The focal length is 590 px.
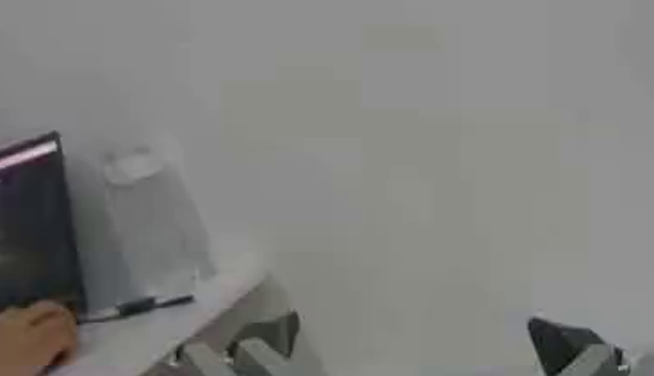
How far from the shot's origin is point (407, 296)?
2.482 ft

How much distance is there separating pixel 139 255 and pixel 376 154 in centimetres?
37.3

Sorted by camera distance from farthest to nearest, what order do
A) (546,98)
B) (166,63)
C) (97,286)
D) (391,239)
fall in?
(97,286) → (166,63) → (391,239) → (546,98)

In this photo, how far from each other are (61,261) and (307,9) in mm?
500

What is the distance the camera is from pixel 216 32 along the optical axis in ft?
2.589

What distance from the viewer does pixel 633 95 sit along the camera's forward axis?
0.609m

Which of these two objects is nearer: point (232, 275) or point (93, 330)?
point (93, 330)

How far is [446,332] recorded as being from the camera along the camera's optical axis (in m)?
0.745

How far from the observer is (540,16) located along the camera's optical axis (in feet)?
2.069

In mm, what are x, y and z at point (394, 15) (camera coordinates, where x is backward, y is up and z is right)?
(-694, 206, 82)

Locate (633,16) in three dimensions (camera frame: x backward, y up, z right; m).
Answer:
(-0.594, 0.183, 0.328)

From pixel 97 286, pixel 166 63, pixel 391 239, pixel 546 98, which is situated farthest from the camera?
pixel 97 286

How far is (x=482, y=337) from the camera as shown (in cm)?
72.9

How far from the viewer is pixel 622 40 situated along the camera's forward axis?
60.3 cm

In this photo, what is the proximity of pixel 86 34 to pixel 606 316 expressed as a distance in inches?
31.15

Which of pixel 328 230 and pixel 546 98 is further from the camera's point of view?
pixel 328 230

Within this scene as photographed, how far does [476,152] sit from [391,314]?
0.243m

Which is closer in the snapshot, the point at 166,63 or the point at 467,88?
the point at 467,88

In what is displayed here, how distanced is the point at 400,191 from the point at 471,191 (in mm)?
90

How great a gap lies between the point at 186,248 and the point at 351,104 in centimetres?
32.9

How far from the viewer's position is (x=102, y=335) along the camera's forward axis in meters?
0.721

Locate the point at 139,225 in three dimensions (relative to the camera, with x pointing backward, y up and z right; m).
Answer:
(-0.858, -0.052, -0.260)

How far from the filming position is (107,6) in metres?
0.845
